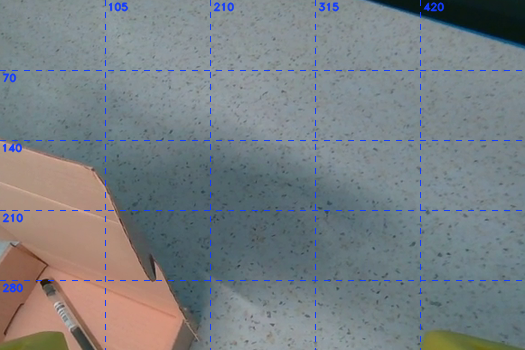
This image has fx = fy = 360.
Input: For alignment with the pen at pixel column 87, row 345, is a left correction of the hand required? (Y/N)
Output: Y
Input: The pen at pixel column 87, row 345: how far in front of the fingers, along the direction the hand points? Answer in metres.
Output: 0.125 m
